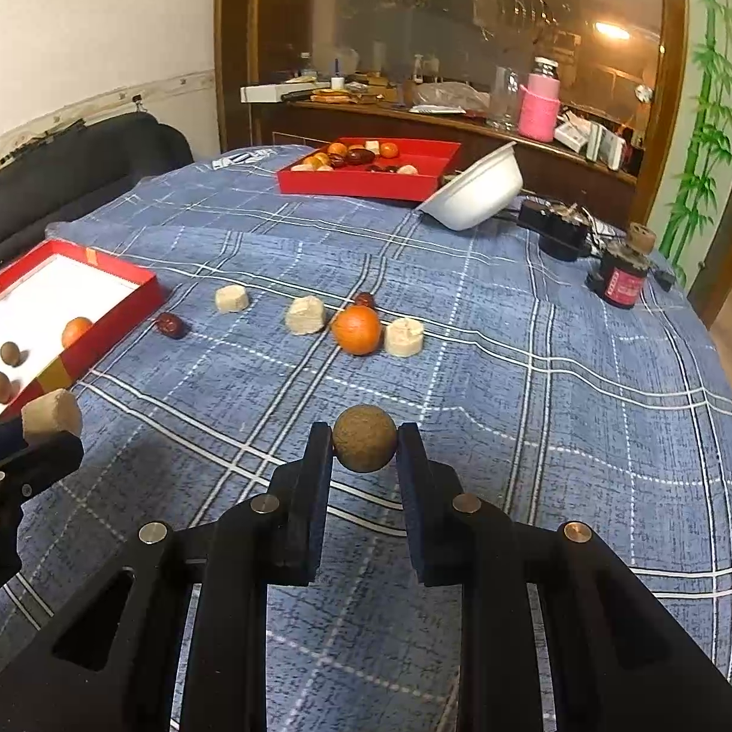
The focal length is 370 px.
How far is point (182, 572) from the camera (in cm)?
5.9
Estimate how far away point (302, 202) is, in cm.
46.0
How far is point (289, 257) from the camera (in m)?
0.352
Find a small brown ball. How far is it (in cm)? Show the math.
Position in the image: (365, 439)
Edge pixels: (365, 404), (365, 474)
Span in pixels = 474 − 404 = 70 px
Actual span ≈ 2.2 cm
Depth = focal length × actual span / span in pixels = 370 × 2.2 / 70 = 11.6 cm
